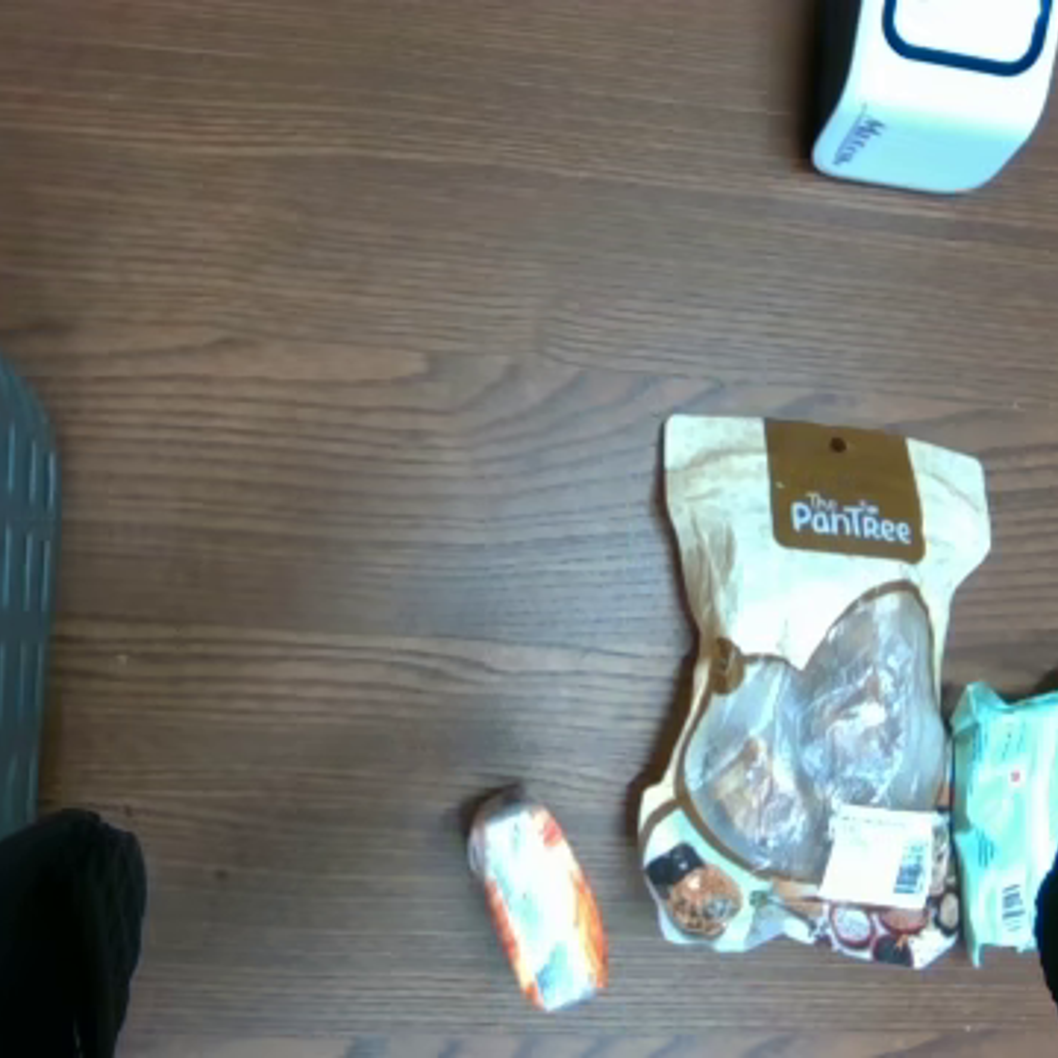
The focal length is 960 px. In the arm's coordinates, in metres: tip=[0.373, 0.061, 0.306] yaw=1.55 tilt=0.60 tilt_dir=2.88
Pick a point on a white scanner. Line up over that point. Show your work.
White scanner: at (936, 63)
Spot straight below the gripper: (458, 704)
Gap right in the image: about 0.188 m
Gap up in the image: about 0.266 m
Image right, in the arm's axes = (cos(yaw), sin(yaw)) = (cos(1.55), sin(1.55)) = (0.021, 1.000)
Image up, in the arm's axes = (-sin(yaw), cos(yaw)) = (-1.000, 0.021)
Move = gap right * image right + gap up * image up = 0.188 * (0.021, 1.000) + 0.266 * (-1.000, 0.021) = (-0.262, 0.194) m
Goal = tip + move = (0.373, 0.061) + (-0.262, 0.194) = (0.111, 0.255) m
Distance to move = sqrt((-0.262)^2 + 0.194^2) = 0.326 m
Lined up to begin with (within 0.02 m)? 0.326 >= 0.02, so no
